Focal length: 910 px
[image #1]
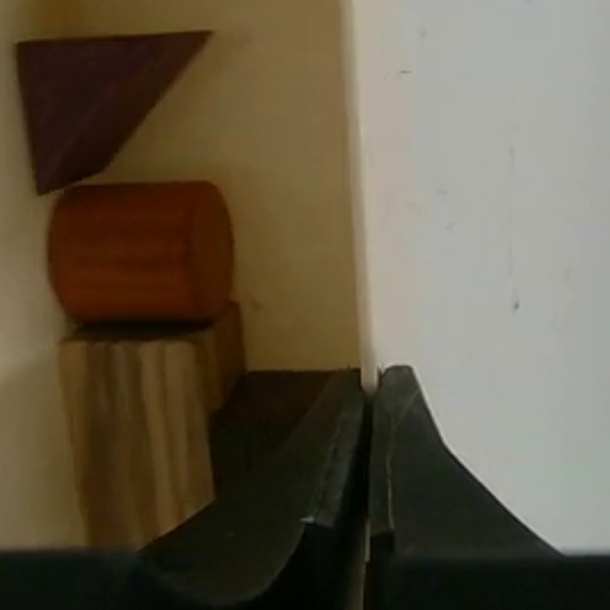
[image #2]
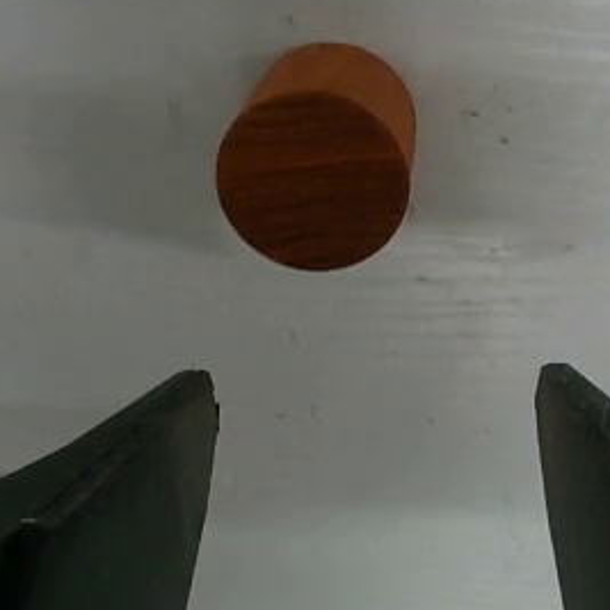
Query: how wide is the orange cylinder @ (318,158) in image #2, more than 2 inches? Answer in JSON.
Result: {"result": false}
